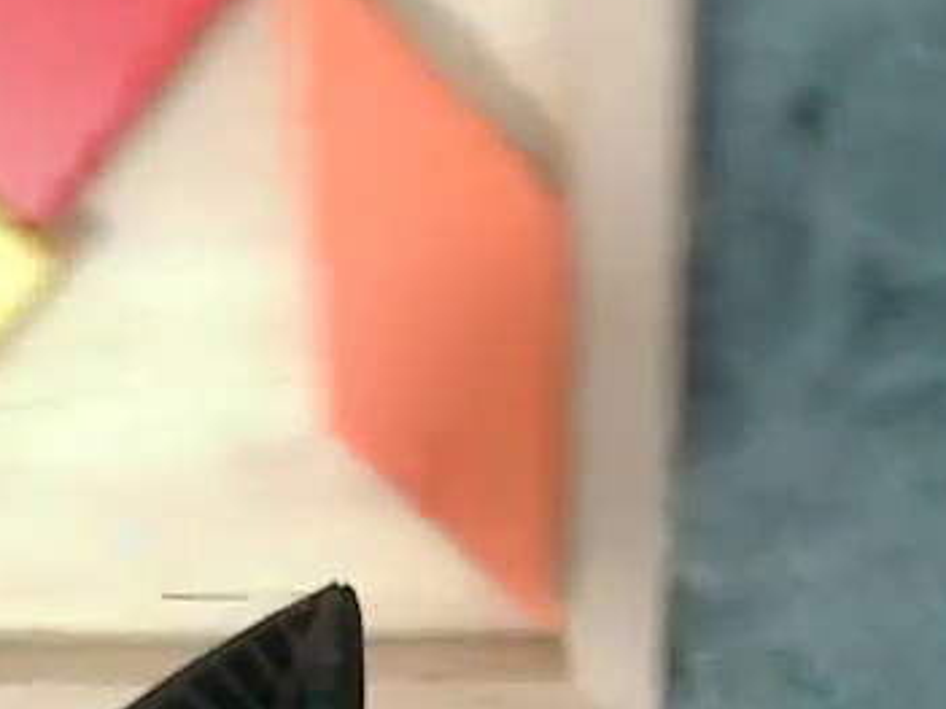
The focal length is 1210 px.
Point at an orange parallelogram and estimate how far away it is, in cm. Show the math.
Pixel: (437, 297)
Edge pixels: (318, 292), (571, 283)
Span in the image = √((571 - 318)² + (292 - 283)²) = 253 px
Physical span ≈ 2.7 cm
Depth = focal length · physical span / span in the image = 1210 · 2.7 / 253 = 12.9 cm
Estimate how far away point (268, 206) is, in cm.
13.0
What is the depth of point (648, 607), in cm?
14.4
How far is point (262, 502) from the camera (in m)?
0.14
